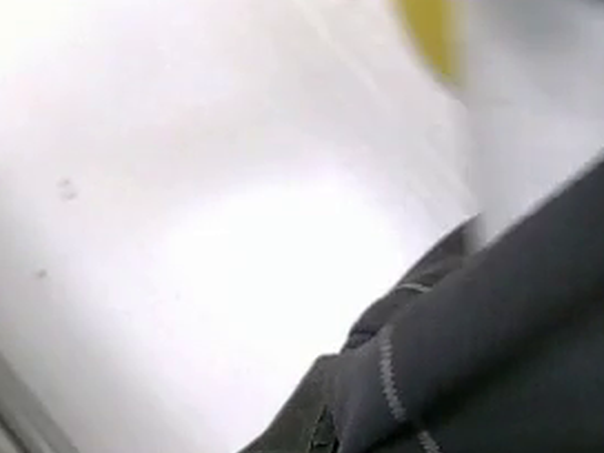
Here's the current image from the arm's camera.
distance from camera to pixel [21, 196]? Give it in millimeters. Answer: I'd say 389mm.
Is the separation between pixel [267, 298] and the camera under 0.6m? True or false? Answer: True.
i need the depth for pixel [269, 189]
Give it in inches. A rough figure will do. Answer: The camera is 13in from pixel [269, 189].
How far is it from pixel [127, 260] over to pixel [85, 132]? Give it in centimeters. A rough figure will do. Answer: I'd say 6cm.
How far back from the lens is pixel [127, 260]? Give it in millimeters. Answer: Roughly 370mm from the viewpoint.
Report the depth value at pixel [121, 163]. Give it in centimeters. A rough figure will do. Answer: Its depth is about 36cm.
